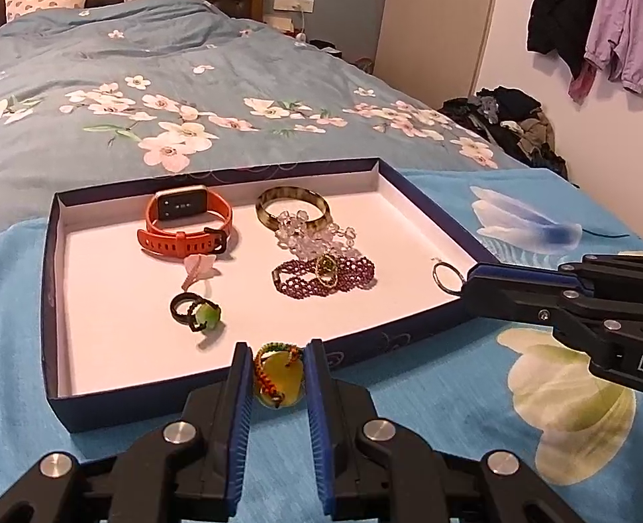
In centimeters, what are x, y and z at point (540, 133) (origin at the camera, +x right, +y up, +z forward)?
(95.4, 53.1, 150.9)

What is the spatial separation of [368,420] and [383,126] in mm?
828

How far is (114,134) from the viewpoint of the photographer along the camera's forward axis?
0.498 metres

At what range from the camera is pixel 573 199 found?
1.624 ft

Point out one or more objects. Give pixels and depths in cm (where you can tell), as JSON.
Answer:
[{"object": "yellow pendant", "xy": [280, 378], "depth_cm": 11.9}, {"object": "green bead", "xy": [197, 312], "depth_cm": 22.6}, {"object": "clear bead bracelet", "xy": [318, 239]}, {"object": "shallow dark-blue tray", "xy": [48, 287], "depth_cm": 19.4}, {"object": "brown bangle", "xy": [293, 207]}, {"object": "bed", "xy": [20, 406], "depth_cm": 15.8}]

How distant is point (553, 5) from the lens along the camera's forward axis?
122.0 cm

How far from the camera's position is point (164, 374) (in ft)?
0.656

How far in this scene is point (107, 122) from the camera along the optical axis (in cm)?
51.7

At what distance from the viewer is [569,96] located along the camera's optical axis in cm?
141.6

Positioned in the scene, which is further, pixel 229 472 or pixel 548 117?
pixel 548 117

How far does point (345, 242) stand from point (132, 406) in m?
0.196

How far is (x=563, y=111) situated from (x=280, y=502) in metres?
1.856

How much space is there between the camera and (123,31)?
4.358ft

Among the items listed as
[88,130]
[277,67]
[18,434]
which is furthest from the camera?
[277,67]

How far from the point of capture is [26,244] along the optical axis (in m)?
0.248

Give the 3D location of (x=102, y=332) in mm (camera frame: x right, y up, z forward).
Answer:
(-125, -42, 210)

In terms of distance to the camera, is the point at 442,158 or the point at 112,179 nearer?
the point at 112,179

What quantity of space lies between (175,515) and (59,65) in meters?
1.083
